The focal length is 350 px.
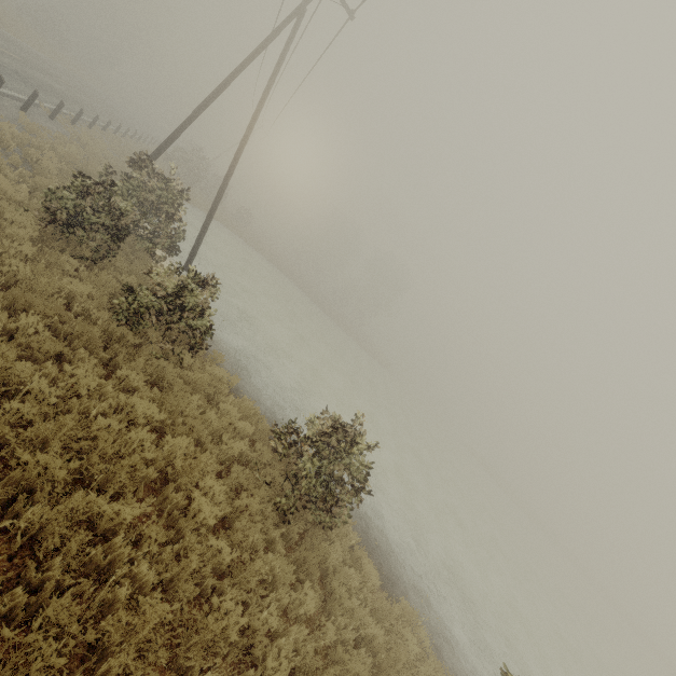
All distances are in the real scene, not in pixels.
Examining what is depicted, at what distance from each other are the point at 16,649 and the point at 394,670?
18.9 ft

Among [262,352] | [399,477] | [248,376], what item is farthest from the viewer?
[399,477]

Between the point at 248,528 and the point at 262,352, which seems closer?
the point at 248,528

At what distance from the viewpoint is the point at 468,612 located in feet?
38.2

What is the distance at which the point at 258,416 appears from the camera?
29.6 ft

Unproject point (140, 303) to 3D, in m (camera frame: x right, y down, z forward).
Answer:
(-4.29, -0.76, 7.49)

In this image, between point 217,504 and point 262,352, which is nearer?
point 217,504

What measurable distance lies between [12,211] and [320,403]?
492 inches

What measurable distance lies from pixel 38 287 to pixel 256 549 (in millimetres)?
6286

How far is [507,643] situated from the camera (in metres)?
12.4

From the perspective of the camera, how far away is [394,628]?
6932 millimetres

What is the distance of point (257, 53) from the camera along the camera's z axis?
13.0 metres

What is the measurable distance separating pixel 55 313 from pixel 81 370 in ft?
5.97

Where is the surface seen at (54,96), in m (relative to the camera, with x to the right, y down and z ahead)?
(-15.99, -13.62, 19.33)

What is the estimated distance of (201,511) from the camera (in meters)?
5.66

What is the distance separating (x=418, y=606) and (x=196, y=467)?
24.6ft

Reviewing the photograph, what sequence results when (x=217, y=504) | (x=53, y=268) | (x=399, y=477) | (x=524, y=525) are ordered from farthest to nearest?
(x=524, y=525) → (x=399, y=477) → (x=53, y=268) → (x=217, y=504)

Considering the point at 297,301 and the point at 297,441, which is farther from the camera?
the point at 297,301

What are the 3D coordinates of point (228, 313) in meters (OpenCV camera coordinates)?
(-5.07, -1.15, 15.87)

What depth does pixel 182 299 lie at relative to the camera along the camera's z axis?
794 centimetres
